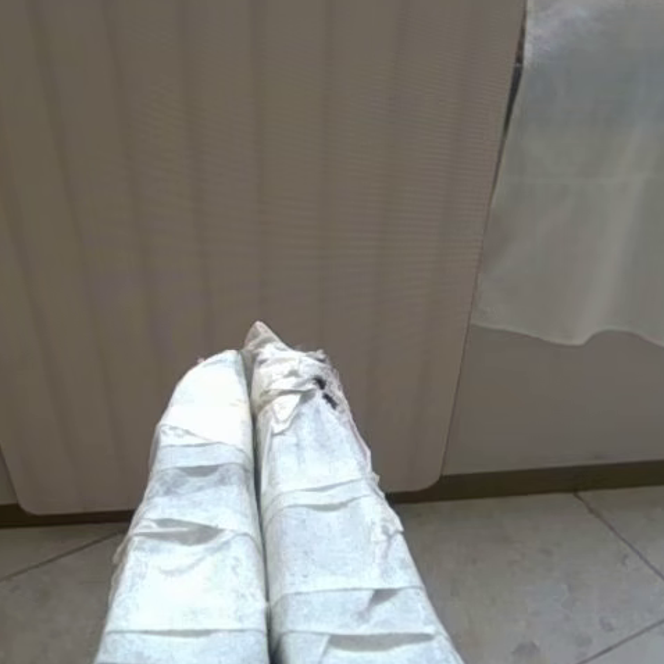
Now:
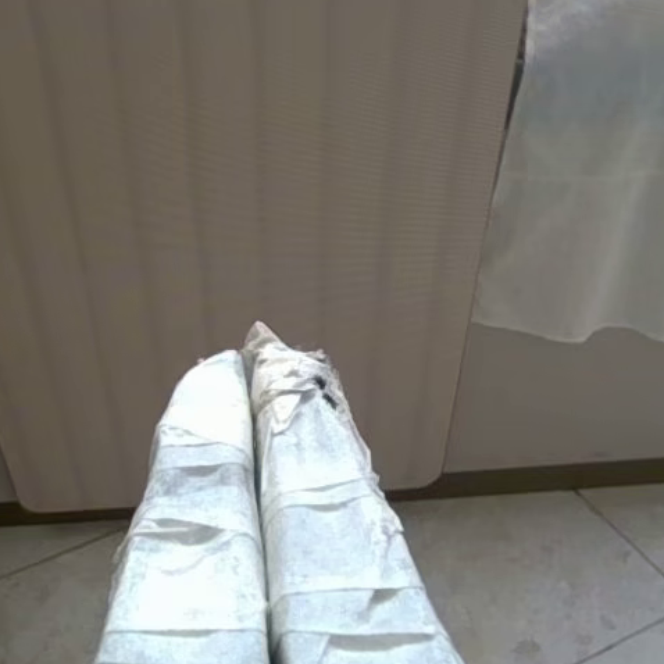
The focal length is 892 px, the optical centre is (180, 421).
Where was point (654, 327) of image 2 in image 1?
[654, 330]
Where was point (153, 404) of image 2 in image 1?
[153, 405]
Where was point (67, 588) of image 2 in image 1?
[67, 590]
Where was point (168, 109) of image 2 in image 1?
[168, 112]
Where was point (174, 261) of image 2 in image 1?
[174, 264]
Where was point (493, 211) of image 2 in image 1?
[492, 214]
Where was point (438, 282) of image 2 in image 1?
[437, 285]
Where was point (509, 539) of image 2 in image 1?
[508, 541]
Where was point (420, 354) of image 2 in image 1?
[419, 357]
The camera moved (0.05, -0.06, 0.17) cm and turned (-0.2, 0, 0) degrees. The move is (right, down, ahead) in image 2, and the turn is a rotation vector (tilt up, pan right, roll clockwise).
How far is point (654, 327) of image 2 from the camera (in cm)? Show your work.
Same point in image 1: (654, 330)
Lens distortion: small
Without the rotation = (654, 330) rotated by (0.2, 0, 0) degrees = (654, 327)
Disparity in x = 654 - 654 = 0 px, too small to triangulate
Estimated depth: about 71.5 cm
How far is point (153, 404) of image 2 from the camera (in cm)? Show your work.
Same point in image 1: (153, 405)
Lens distortion: small
Without the rotation = (153, 405) rotated by (0.2, 0, 0) degrees = (153, 402)
Disparity in y = 402 - 404 = -2 px, too small to triangulate
Estimated depth: about 77.6 cm
